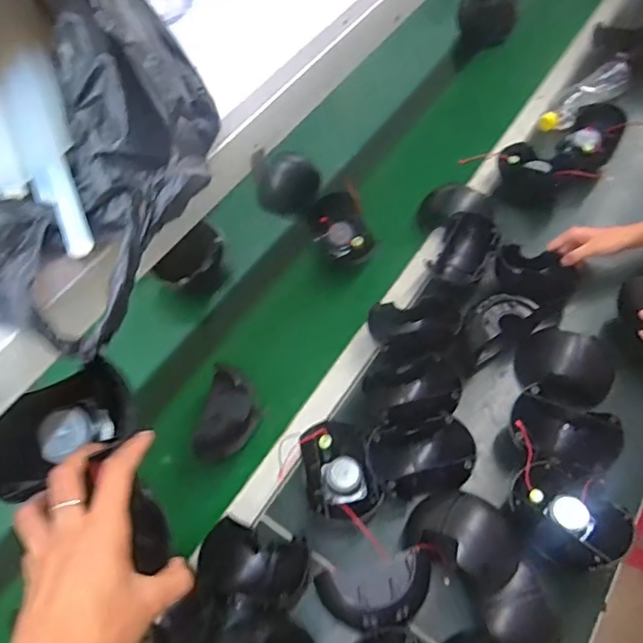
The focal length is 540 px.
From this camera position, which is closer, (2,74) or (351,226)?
(2,74)

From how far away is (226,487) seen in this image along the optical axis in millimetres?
859

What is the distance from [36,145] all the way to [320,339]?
65.3cm

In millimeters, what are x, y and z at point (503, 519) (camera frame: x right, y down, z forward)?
(214, 232, 635)

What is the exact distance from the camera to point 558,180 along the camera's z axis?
3.006ft

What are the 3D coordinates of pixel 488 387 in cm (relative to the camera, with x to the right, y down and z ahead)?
(24.4, 9.7, 78.9)

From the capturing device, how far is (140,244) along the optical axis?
11.20 inches

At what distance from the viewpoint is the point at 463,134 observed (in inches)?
46.77

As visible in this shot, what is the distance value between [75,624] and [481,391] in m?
0.610

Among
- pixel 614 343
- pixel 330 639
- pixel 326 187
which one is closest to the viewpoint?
pixel 330 639

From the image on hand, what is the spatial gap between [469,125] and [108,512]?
43.40 inches

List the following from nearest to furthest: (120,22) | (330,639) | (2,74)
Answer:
(120,22) < (2,74) < (330,639)

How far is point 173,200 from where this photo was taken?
286 mm

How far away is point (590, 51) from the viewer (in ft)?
3.715

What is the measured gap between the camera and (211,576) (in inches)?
24.55

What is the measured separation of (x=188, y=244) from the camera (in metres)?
0.873

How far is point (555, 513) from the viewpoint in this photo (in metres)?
0.647

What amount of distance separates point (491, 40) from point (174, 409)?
107.1 centimetres

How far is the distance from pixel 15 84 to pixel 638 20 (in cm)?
135.9

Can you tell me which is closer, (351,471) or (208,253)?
(351,471)

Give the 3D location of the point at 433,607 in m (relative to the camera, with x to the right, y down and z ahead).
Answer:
(0.149, 0.380, 0.719)

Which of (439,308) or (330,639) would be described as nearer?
(330,639)

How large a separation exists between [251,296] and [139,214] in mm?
636
